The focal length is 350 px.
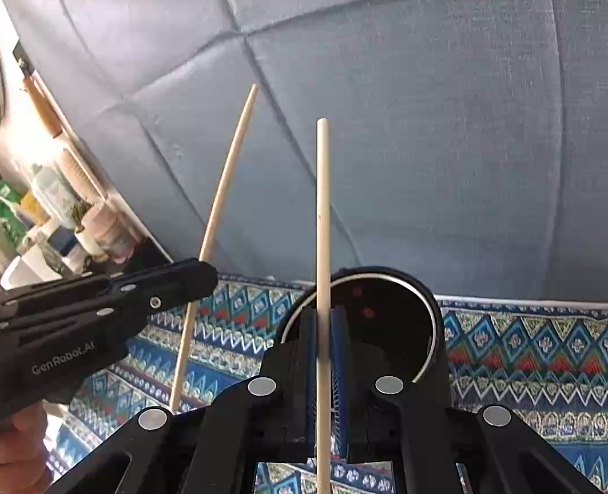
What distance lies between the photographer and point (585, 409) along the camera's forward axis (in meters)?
0.221

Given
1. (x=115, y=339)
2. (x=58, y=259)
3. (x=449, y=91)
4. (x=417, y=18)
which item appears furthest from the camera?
(x=58, y=259)

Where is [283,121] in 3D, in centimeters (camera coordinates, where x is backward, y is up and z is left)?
(-27.3, 10.2, 1.7)

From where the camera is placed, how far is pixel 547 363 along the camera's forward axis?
0.898ft

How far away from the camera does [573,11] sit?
11.6 centimetres

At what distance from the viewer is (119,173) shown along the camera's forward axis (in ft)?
1.539

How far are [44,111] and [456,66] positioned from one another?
55.9cm

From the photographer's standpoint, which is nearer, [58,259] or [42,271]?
[42,271]

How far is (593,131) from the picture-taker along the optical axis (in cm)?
16.2

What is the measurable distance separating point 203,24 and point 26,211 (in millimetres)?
754

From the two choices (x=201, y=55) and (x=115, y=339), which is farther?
(x=201, y=55)

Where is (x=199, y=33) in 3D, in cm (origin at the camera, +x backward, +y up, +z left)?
(-23.4, 16.9, 8.5)

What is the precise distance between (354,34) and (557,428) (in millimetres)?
365

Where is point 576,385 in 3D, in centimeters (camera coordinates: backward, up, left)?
(-24.1, -13.6, -25.8)

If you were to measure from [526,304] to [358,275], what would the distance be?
0.217m

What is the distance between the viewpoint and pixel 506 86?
0.174 m

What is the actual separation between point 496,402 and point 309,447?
28.9 centimetres

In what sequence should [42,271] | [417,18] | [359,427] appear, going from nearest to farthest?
[359,427], [417,18], [42,271]

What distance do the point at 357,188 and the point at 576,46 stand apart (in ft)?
0.689

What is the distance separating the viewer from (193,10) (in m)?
0.219

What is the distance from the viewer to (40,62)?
0.344 m

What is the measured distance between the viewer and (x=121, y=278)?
16.1cm

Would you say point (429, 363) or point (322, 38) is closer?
point (429, 363)
